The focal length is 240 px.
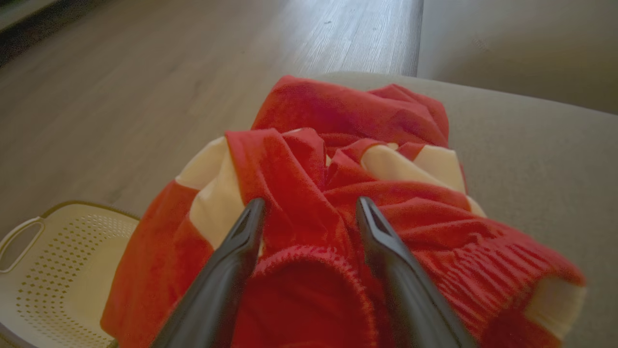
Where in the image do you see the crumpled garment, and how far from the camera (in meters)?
(347, 106), 0.186 meters

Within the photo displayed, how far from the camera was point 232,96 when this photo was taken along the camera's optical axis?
2.904 feet

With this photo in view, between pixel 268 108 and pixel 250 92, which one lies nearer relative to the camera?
pixel 268 108

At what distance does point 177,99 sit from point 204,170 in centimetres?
91.2

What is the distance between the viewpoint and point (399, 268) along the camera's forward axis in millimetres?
69

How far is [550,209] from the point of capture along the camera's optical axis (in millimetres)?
165

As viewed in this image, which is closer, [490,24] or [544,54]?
[544,54]

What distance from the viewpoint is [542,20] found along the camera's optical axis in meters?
0.395

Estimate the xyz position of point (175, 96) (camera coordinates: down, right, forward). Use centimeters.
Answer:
(-27.3, -50.3, 89.8)

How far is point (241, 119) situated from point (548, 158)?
77.7cm

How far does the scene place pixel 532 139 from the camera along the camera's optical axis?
20.5 cm

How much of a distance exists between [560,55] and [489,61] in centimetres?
10.6

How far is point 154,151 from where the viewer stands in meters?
0.752

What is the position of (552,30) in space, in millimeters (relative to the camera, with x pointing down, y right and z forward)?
(-238, 426, 378)

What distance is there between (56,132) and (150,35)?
679 mm

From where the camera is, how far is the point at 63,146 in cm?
78.6

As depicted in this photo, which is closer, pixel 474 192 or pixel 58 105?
pixel 474 192

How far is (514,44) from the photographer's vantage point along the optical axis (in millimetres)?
383
